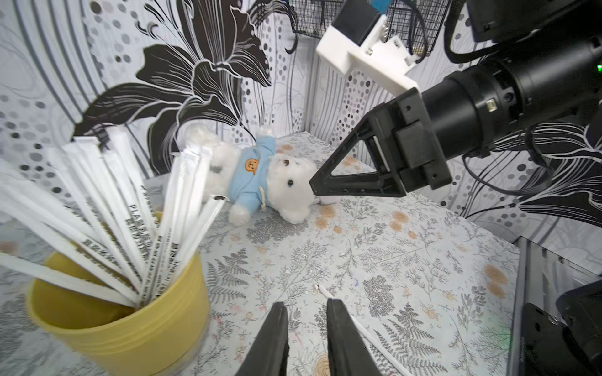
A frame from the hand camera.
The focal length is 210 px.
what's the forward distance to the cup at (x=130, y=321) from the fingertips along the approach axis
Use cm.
About 3.6 centimetres.

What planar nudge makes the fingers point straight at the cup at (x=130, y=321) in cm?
Left by 12.9 centimetres; down by 6.5 centimetres.

